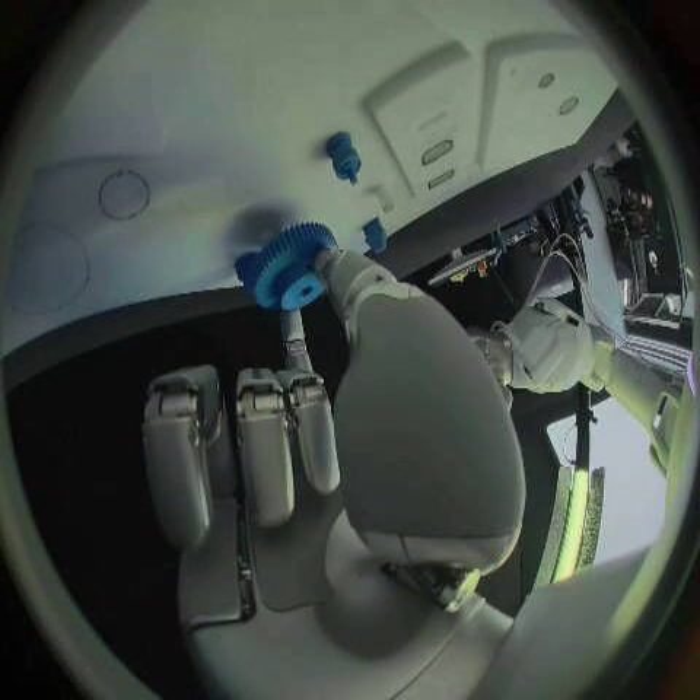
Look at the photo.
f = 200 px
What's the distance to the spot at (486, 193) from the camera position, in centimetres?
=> 18.9
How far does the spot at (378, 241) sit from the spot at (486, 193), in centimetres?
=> 17.5
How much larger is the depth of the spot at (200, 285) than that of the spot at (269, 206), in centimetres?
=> 3.1
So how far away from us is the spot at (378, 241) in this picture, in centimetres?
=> 18.0
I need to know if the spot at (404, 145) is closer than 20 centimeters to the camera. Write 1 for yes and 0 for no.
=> 1
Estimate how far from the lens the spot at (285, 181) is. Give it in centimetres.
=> 9.1
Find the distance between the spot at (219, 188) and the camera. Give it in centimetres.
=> 7.2
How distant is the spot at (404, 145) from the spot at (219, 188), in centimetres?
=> 10.3
